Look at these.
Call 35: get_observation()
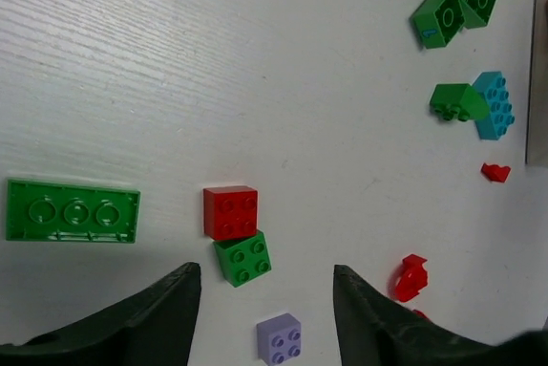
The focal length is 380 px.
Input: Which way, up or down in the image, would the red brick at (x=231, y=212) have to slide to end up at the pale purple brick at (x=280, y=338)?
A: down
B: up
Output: A
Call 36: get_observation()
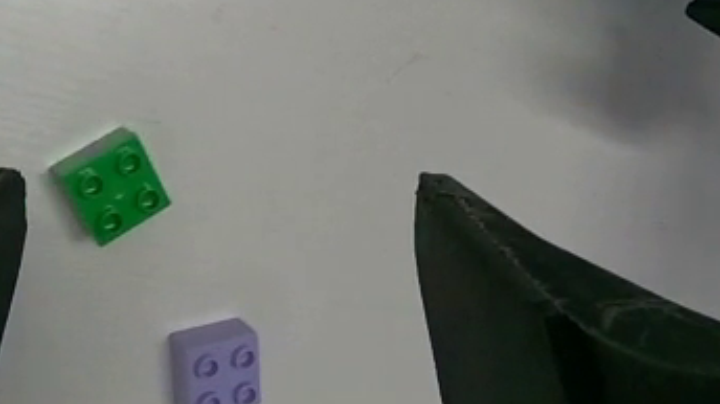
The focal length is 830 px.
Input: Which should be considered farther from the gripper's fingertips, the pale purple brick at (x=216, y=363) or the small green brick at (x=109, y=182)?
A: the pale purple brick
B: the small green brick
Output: A
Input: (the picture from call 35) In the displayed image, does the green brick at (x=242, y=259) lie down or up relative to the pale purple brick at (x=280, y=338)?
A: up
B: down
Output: A
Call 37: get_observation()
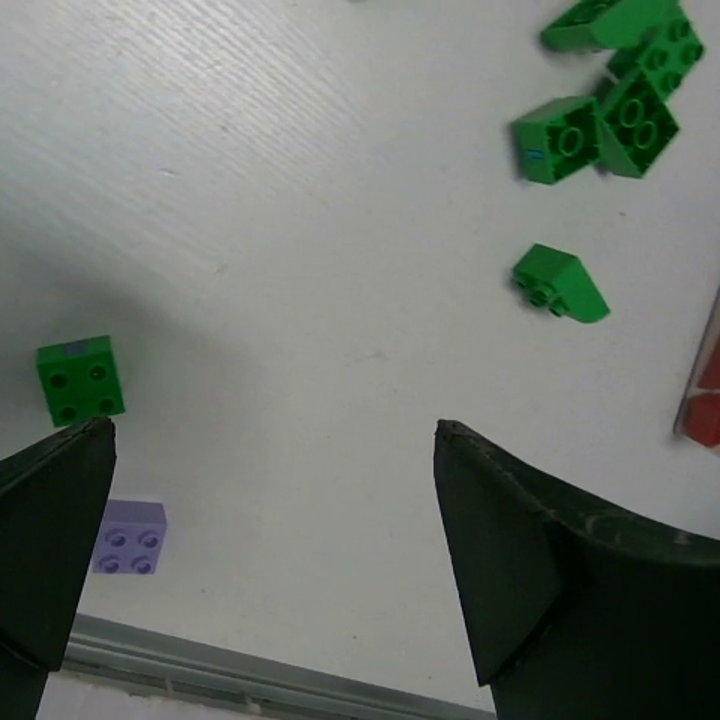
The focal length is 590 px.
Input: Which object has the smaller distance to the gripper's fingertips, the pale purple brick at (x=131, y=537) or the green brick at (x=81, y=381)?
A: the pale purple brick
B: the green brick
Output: B
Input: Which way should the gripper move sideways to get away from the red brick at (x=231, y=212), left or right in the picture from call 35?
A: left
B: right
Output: B
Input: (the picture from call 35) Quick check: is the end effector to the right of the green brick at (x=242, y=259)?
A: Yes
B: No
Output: A
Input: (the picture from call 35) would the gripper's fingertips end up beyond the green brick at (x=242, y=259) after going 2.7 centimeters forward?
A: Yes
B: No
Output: B
